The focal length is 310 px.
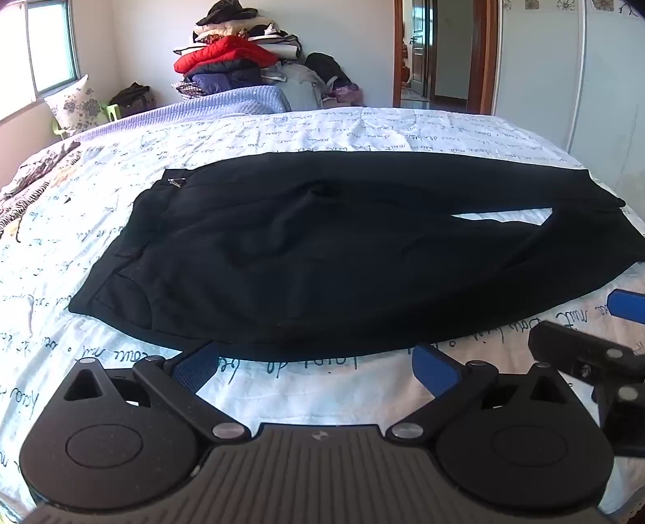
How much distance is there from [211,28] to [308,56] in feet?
2.717

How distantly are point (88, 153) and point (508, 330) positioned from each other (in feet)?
3.459

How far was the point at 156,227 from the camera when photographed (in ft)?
1.081

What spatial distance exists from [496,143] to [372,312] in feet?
1.826

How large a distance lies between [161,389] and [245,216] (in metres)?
0.270

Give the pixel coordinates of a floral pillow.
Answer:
(74, 105)

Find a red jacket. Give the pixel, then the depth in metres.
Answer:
(229, 54), 1.528 metres

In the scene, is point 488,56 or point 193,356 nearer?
point 193,356

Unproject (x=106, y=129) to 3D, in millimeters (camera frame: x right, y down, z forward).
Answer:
(-1046, -655, 1102)

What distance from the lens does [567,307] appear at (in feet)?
0.687

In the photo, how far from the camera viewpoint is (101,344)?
0.211 meters

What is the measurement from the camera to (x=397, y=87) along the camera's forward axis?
2.298 metres

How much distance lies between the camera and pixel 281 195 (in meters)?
0.330

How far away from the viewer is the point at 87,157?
664 millimetres

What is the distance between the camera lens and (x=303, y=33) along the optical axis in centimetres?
197.1

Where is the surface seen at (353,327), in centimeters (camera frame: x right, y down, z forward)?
(2.1, 4.6, 20.8)

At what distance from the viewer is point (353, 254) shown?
279 mm

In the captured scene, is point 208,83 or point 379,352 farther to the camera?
point 208,83

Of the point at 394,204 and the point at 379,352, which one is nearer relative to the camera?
the point at 379,352

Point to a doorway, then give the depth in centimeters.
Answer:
(428, 50), 324.3 centimeters
